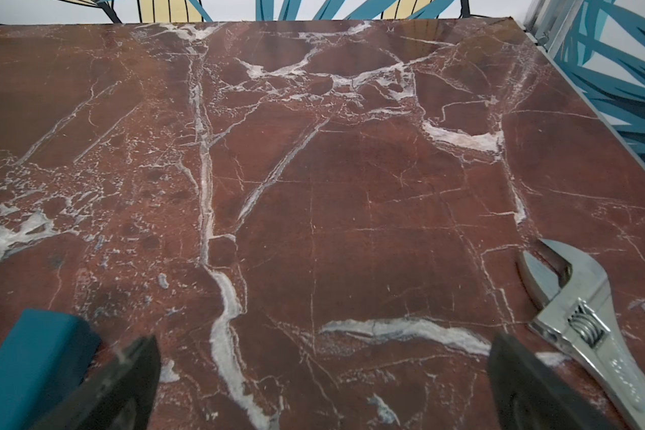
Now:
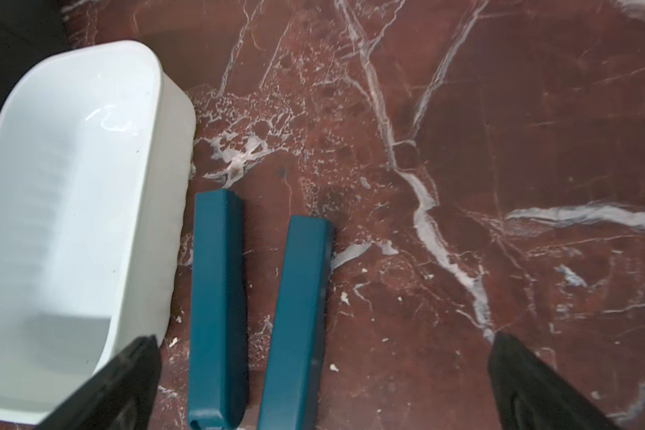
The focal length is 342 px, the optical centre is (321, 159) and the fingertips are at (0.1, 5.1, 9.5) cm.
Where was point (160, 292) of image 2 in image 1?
out of view
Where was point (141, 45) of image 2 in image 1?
out of view
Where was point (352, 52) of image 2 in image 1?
[193, 142]
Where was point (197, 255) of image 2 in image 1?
out of view
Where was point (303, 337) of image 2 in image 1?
out of view
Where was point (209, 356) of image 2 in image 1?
out of view
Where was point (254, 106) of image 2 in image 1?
[57, 179]
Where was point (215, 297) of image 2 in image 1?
out of view
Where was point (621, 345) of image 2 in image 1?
out of view
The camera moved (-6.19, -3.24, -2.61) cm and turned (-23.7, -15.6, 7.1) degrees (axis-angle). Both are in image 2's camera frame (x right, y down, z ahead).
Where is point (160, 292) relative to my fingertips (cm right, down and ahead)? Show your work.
Same point in image 1: out of view, so can't triangulate
Depth by eye ~ 24.7 cm
Right of the camera ~ -11.7 cm
Down from the camera ~ 9.0 cm
Offset = (right, down, depth) - fingertips = (-11.7, 9.0, 24.7) - (0.1, 5.1, 9.5) = (-11.8, 3.9, 15.2) cm
Is that point where the fingertips would close? no
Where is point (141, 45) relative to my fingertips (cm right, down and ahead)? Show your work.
Same point in image 1: out of view, so can't triangulate
Depth by eye ~ 26.8 cm
Right of the camera ~ -14.2 cm
Down from the camera ~ -8.3 cm
Offset = (right, down, depth) - fingertips = (-14.2, -8.3, 26.8) - (0.1, 5.1, 9.5) = (-14.3, -13.4, 17.3) cm
Is that point where the fingertips would close? no
